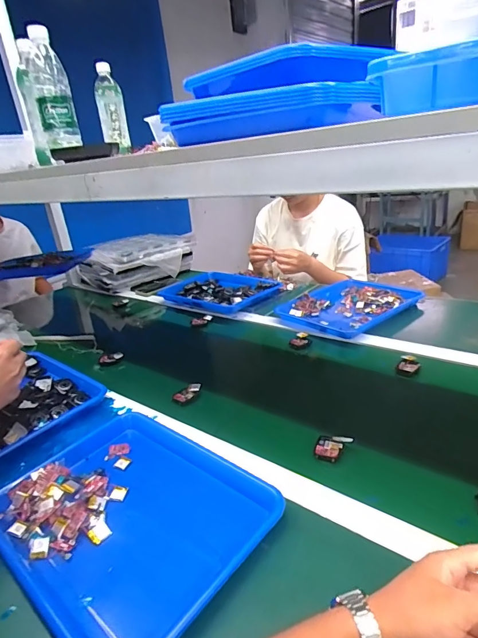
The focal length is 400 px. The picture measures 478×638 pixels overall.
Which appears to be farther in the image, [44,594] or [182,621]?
[44,594]

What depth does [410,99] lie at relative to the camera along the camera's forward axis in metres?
0.323

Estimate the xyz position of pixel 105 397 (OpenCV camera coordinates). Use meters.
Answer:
(-0.242, 0.143, 0.729)

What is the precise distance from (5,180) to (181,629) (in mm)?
780

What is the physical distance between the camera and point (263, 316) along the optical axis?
3.354 ft

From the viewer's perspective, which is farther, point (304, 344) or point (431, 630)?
point (304, 344)

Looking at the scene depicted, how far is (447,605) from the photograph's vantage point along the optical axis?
0.972 ft

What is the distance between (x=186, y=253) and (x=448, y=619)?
4.285 ft

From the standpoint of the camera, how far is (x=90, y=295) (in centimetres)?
142.3

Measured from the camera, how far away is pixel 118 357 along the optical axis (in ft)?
2.918

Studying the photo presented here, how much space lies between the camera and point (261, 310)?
106.9 cm

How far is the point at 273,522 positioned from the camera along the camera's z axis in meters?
0.441

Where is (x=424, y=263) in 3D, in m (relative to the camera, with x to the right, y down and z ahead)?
(1.195, -0.359, 2.583)

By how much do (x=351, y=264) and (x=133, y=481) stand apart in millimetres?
966

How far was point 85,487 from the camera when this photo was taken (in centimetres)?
52.4

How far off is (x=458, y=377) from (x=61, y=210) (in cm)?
127.4

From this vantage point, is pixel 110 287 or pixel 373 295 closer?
pixel 373 295

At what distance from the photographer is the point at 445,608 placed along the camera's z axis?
296 mm

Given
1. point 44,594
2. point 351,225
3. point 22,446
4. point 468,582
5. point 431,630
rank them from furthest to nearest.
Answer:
point 351,225, point 22,446, point 44,594, point 468,582, point 431,630

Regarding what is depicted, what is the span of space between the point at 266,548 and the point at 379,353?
0.530 m

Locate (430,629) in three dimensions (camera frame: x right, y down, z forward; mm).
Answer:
(139, 226, 293)

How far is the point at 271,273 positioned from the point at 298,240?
163 millimetres

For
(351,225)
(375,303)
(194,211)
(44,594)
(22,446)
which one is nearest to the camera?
(44,594)
